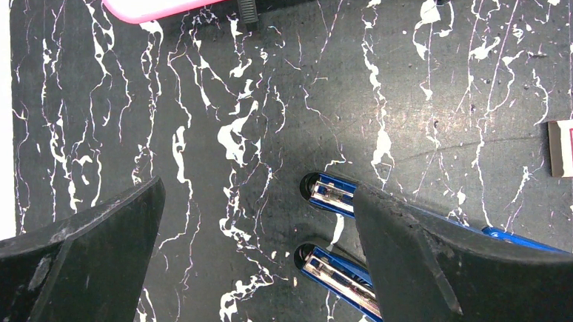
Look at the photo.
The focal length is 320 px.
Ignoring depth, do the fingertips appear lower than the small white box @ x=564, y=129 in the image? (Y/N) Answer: Y
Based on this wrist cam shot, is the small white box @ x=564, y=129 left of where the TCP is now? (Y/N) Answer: N
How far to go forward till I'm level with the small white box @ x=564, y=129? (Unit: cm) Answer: 6.3cm
